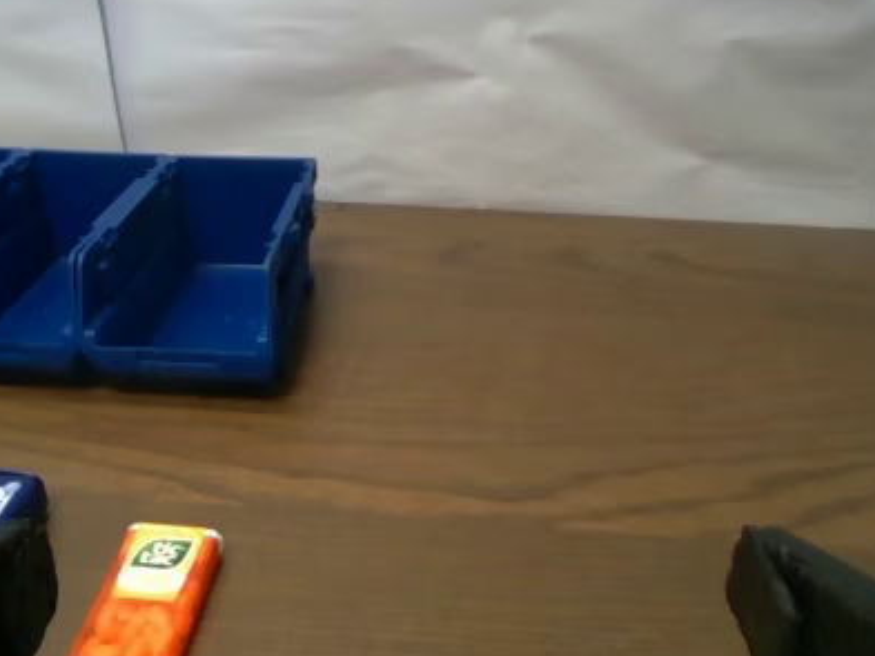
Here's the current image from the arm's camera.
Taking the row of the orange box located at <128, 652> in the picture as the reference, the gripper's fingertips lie above it.
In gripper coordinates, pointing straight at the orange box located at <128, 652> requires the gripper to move down.
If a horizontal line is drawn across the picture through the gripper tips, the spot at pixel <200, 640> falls below it.
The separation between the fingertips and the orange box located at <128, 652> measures 19.6 centimeters.
